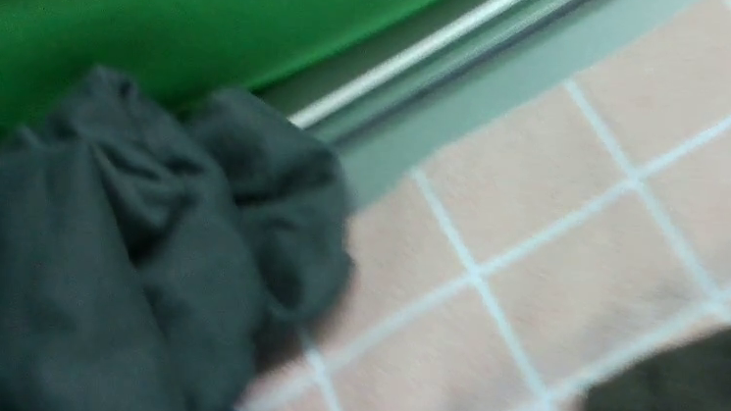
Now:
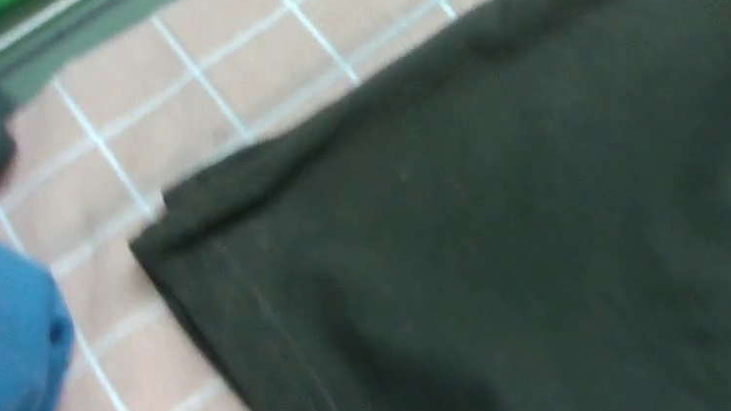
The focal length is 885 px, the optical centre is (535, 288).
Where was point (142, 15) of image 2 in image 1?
[554, 80]
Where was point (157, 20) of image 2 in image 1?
[575, 89]
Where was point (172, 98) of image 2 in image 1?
[595, 220]
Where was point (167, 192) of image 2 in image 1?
[587, 392]
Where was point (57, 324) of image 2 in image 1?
out of view
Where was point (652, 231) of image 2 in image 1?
out of view
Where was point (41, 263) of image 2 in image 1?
out of view
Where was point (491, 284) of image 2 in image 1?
out of view
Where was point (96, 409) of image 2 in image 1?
out of view
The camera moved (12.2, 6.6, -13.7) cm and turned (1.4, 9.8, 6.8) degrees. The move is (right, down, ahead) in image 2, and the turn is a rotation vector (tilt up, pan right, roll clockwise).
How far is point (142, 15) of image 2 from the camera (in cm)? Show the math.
Match in image 1: (554, 80)
Lens distortion: small
Corrected for the turn = (554, 80) rotated by (-1.4, -9.8, -6.8) degrees = (378, 108)
Disparity in x = 378 - 142 = 236 px
Pixels from centre = 378 - 535 = -157 px
Depth = (focal length × move right - pixels from centre × move ahead) / disparity = (885 × 12.2 - (-157) × (-13.7)) / 236 = (10797 - 2150.9) / 236 = 8646.1 / 236 = 36.6 cm
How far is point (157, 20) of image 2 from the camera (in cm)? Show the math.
Match in image 1: (575, 89)
Lens distortion: small
Corrected for the turn = (575, 89) rotated by (-1.4, -9.8, -6.8) degrees = (401, 116)
Disparity in x = 401 - 157 = 244 px
Pixels from centre = 401 - 535 = -134 px
Depth = (focal length × move right - pixels from centre × move ahead) / disparity = (885 × 12.2 - (-134) × (-13.7)) / 244 = (10797 - 1835.8) / 244 = 8961.2 / 244 = 36.7 cm
